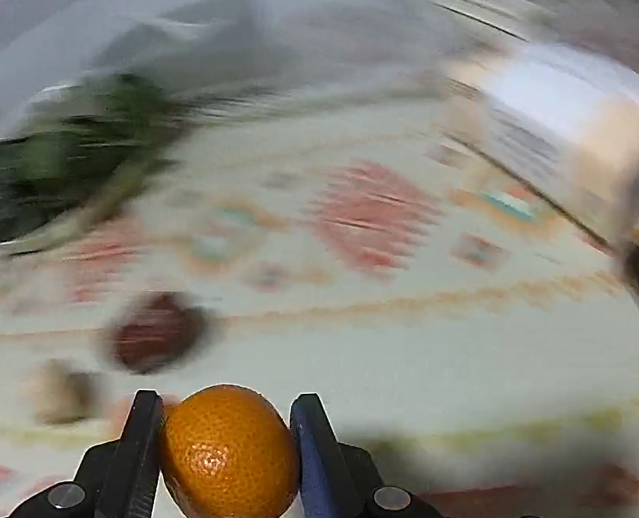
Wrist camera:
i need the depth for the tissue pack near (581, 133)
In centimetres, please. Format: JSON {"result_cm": 20.7}
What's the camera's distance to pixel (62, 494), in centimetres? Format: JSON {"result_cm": 6.8}
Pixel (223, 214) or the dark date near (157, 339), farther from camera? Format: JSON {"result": "pixel (223, 214)"}
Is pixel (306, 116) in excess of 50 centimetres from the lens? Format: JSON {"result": false}
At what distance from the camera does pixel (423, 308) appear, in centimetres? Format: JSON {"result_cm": 22.6}
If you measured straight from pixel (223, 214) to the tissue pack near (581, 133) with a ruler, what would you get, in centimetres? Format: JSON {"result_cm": 22.5}
